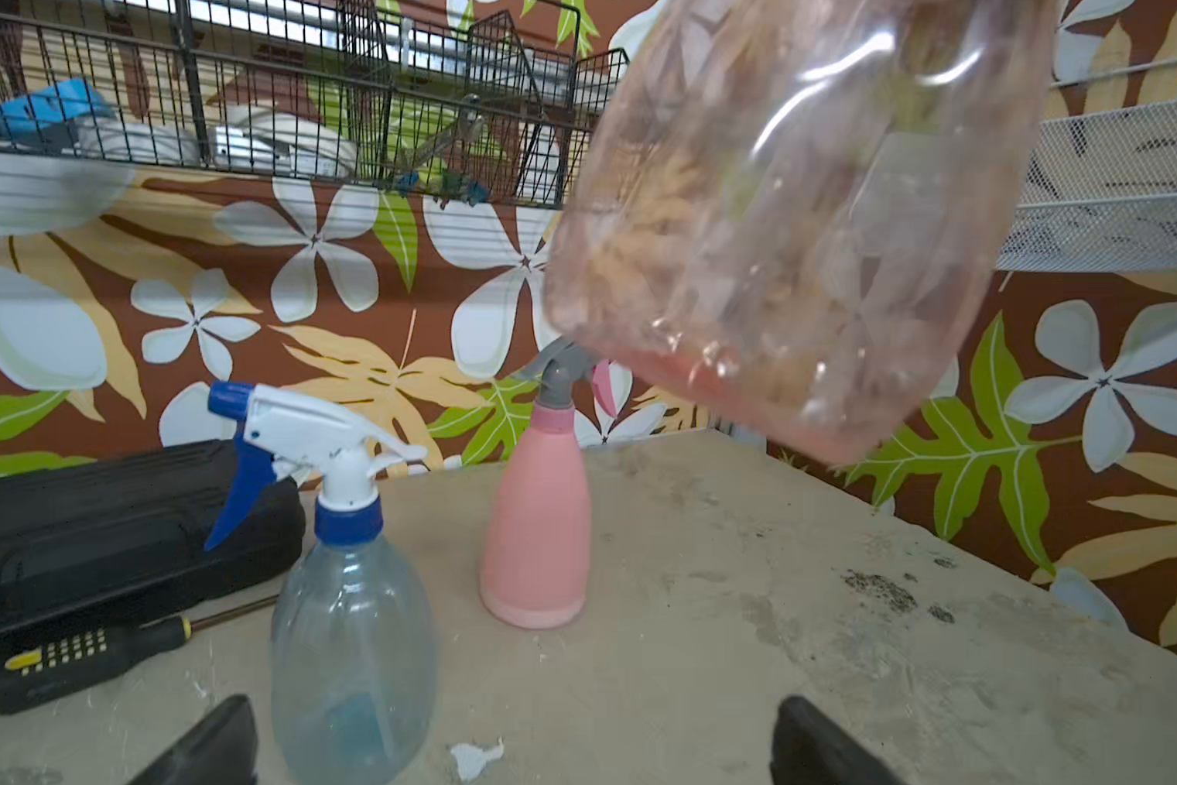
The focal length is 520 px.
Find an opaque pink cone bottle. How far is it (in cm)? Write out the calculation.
Position in the image: (535, 537)
Edge pixels: (503, 476), (589, 490)
Span in the image = √((589 − 503)² + (490 − 476)²) = 87 px
True span ≈ 6.1 cm
Distance = focal length × true span / span in the image = 520 × 6.1 / 87 = 36.5 cm
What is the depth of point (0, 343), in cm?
41.2
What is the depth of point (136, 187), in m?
0.419
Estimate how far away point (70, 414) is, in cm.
44.9
